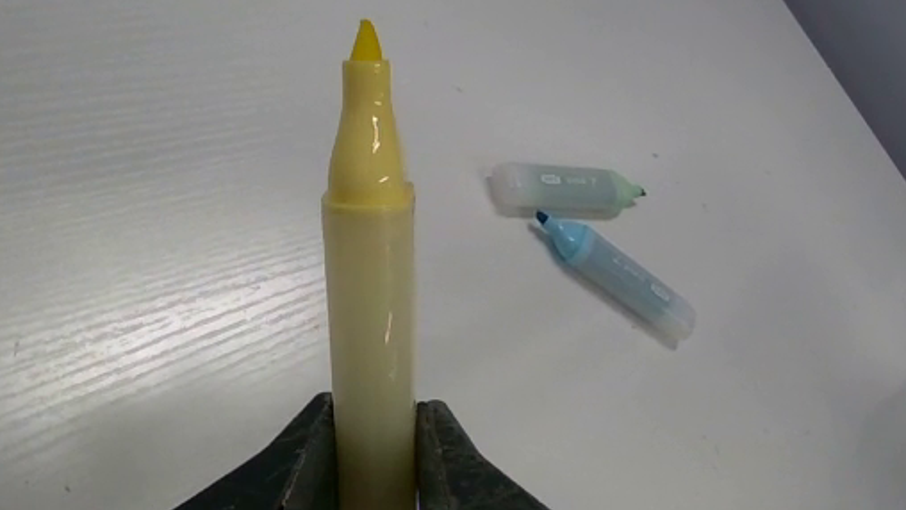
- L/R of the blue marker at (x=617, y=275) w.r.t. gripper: right
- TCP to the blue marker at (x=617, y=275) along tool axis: 16.3 cm
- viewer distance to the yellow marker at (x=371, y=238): 10.4 cm
